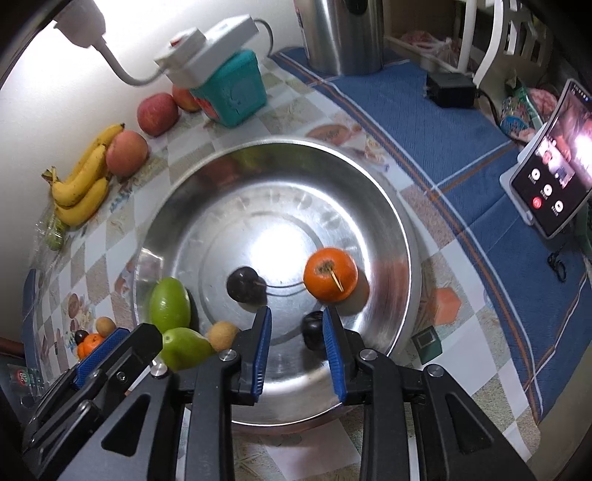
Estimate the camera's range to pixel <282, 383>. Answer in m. 0.150 metres.
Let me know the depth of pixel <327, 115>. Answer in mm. 223 millimetres.
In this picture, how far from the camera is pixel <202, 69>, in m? 0.154 metres.
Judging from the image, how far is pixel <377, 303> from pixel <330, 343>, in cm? 7.2 centimetres.
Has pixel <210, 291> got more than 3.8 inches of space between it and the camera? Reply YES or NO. YES.
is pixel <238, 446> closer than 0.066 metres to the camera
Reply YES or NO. NO.
